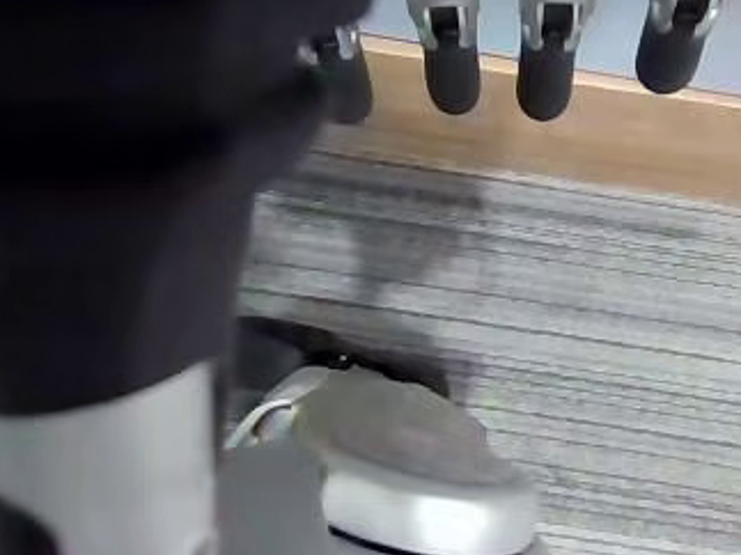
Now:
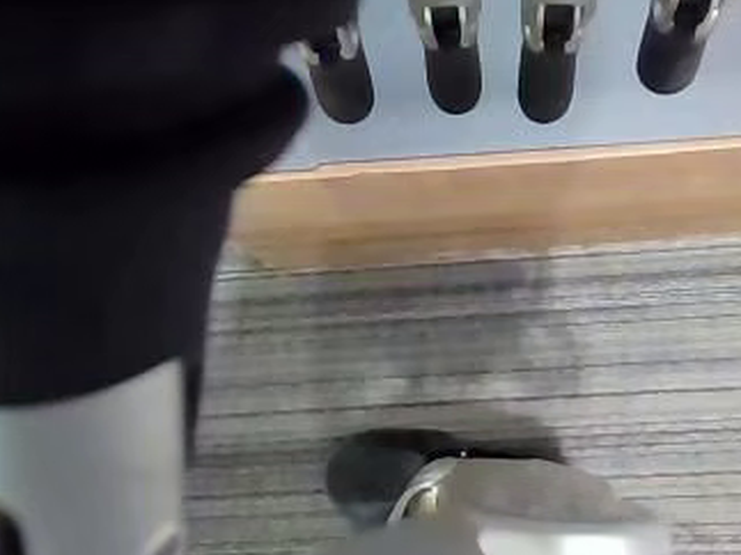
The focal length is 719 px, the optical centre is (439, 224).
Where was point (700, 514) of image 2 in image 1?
[568, 459]
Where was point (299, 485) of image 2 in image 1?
hidden
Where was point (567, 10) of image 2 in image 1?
on the gripper
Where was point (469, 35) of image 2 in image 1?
on the gripper
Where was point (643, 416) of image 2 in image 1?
[536, 355]
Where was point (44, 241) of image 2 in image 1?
on the gripper
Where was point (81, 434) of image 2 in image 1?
on the gripper
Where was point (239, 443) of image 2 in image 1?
hidden
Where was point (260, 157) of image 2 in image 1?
on the gripper
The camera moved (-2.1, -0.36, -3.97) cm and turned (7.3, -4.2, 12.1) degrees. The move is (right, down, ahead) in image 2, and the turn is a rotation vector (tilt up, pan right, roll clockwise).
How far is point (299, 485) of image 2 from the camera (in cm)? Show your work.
Match in image 1: hidden, so can't triangulate
Estimated depth ≈ 62.2 cm
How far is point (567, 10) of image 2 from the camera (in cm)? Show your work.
Match in image 1: it moves with the camera, so can't triangulate
Estimated depth ≈ 14.1 cm
